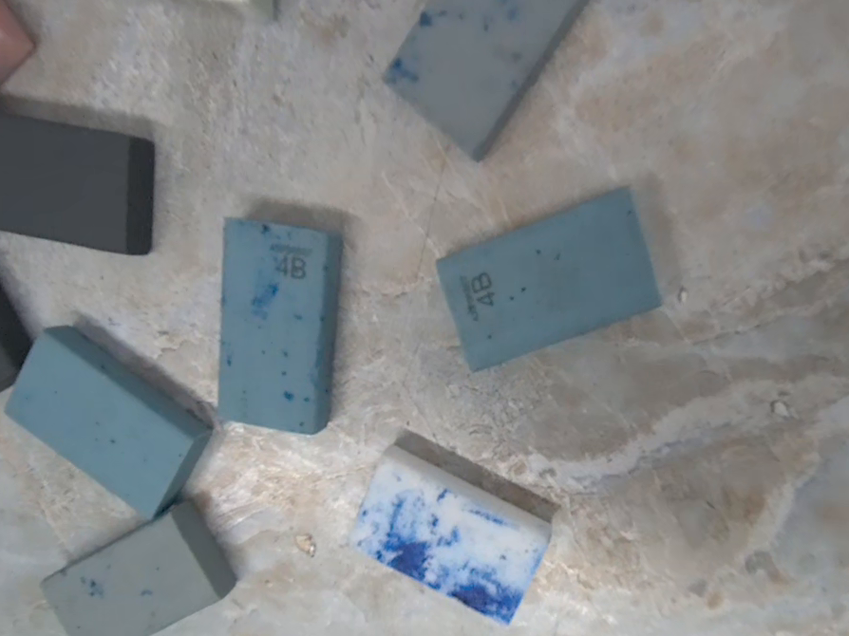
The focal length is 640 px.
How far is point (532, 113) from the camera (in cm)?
14.1
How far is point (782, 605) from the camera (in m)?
0.157
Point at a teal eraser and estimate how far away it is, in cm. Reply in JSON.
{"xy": [109, 421], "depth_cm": 15.6}
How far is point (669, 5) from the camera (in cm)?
13.4
